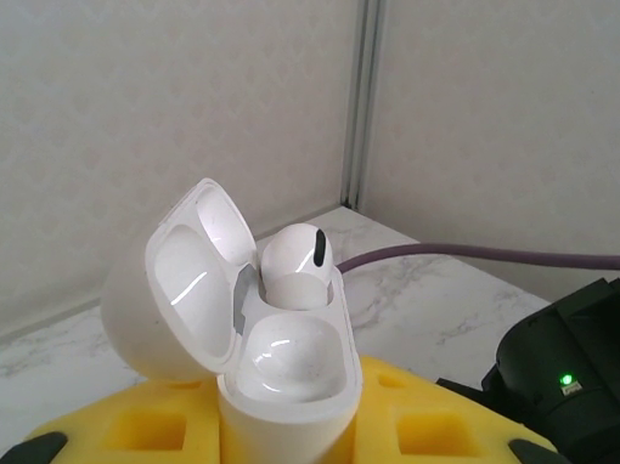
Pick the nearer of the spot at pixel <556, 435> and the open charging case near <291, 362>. Looks like the open charging case near <291, 362>.
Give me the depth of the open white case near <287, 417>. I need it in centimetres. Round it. That's 6 cm.
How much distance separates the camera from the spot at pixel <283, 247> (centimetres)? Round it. Approximately 9 cm.
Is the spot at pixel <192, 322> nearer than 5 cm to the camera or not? no
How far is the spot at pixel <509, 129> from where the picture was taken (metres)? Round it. I'd estimate 0.73 m.
